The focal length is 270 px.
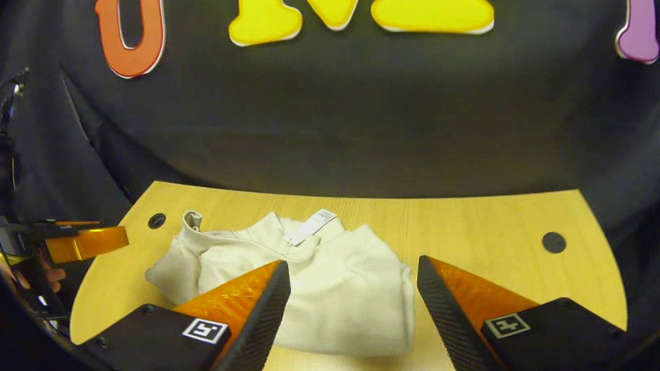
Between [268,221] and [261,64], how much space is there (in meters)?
0.322

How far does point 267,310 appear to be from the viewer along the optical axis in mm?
105

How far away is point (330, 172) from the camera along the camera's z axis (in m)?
0.481

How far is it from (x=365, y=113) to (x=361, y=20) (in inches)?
6.03

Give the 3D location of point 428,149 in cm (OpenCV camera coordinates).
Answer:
(15.5, -6.3, 38.9)

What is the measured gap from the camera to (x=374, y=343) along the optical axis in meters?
0.283

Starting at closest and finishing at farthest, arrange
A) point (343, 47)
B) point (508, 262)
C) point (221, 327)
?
point (221, 327)
point (343, 47)
point (508, 262)

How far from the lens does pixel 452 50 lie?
0.253 metres

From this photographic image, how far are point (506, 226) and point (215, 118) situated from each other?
0.590 m

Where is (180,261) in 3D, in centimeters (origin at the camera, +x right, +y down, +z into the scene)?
(-28.3, 17.2, 42.0)

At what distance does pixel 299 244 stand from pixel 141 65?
0.518 metres

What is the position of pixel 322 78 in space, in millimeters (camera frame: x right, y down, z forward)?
(-12, -165, 332)

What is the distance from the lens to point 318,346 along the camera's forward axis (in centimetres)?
29.7

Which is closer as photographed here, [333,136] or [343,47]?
[343,47]

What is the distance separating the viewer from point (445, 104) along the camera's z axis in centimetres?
31.6

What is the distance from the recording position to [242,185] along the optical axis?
0.581 m

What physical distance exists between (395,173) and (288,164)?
0.650ft

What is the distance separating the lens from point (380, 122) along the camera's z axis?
37.0 centimetres

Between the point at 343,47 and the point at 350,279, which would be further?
the point at 350,279

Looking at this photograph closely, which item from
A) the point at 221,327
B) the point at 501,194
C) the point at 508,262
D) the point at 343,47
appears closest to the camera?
the point at 221,327

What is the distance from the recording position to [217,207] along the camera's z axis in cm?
56.9

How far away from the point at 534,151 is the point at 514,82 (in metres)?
0.153

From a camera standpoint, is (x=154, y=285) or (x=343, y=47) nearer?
(x=343, y=47)
